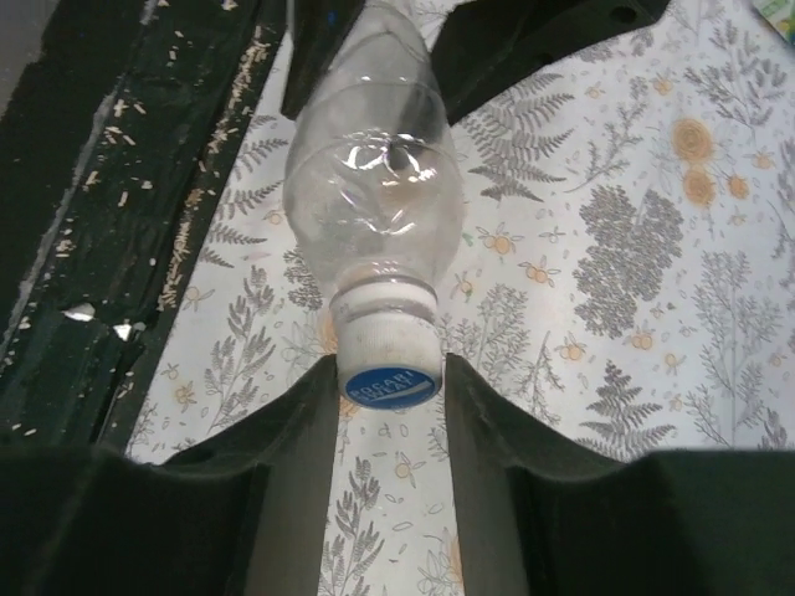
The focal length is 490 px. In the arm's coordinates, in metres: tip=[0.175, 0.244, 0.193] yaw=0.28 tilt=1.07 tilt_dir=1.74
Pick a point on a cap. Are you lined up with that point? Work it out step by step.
Cap: at (388, 344)
Spot straight below the gripper: (393, 366)
Gap right in the picture ≈ -0.006 m
Gap up in the picture ≈ 0.004 m
Picture right, in the arm's axes = (cos(yaw), sin(yaw)) = (cos(0.28), sin(0.28)) = (0.961, 0.276)
Picture up, in the arm's axes = (-sin(yaw), cos(yaw)) = (-0.276, 0.961)
Move = gap right · picture right + gap up · picture up = -0.006 · (0.961, 0.276) + 0.004 · (-0.276, 0.961) = (-0.007, 0.002) m
New position = tip + move = (0.175, 0.244) + (-0.007, 0.002) = (0.168, 0.246) m
Length of the move = √((-0.007)² + 0.002²) = 0.007 m
Lined up (within 0.02 m)? 0.007 < 0.02, so yes
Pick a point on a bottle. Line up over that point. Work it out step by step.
Bottle: at (374, 193)
Spot straight below the gripper: (393, 366)
Gap right in the picture ≈ -0.008 m
Gap up in the picture ≈ 0.048 m
Picture right, in the arm's axes = (cos(yaw), sin(yaw)) = (cos(0.28), sin(0.28)) = (0.961, 0.276)
Picture up, in the arm's axes = (-sin(yaw), cos(yaw)) = (-0.276, 0.961)
Move = gap right · picture right + gap up · picture up = -0.008 · (0.961, 0.276) + 0.048 · (-0.276, 0.961) = (-0.021, 0.044) m
New position = tip + move = (0.175, 0.244) + (-0.021, 0.044) = (0.154, 0.288) m
Length of the move = √((-0.021)² + 0.044²) = 0.049 m
Lined up before the move (within 0.02 m)? 0.049 ≥ 0.02, so no
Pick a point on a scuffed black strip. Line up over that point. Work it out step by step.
Scuffed black strip: at (180, 104)
Spot straight below the gripper: (393, 366)
Gap right in the picture ≈ -0.117 m
Gap up in the picture ≈ 0.189 m
Picture right, in the arm's axes = (cos(yaw), sin(yaw)) = (cos(0.28), sin(0.28)) = (0.961, 0.276)
Picture up, in the arm's axes = (-sin(yaw), cos(yaw)) = (-0.276, 0.961)
Move = gap right · picture right + gap up · picture up = -0.117 · (0.961, 0.276) + 0.189 · (-0.276, 0.961) = (-0.165, 0.149) m
New position = tip + move = (0.175, 0.244) + (-0.165, 0.149) = (0.010, 0.393) m
Length of the move = √((-0.165)² + 0.149²) = 0.222 m
Lined up before the move (within 0.02 m)? 0.222 ≥ 0.02, so no
